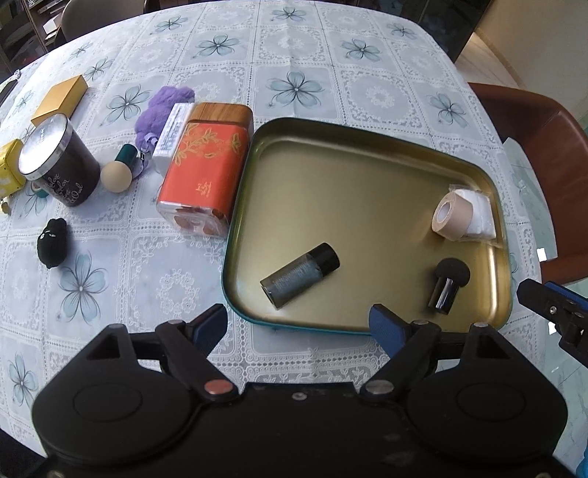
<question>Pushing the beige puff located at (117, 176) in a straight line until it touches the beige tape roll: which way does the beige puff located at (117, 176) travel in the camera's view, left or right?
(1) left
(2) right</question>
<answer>(2)</answer>
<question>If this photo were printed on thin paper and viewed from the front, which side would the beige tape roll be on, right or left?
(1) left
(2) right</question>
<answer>(2)</answer>
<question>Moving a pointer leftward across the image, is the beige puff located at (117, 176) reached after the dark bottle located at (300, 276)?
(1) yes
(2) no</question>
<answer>(1)</answer>
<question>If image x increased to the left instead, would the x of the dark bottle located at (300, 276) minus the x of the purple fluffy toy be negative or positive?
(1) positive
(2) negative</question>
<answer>(2)</answer>
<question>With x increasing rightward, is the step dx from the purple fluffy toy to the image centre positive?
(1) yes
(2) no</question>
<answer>(1)</answer>
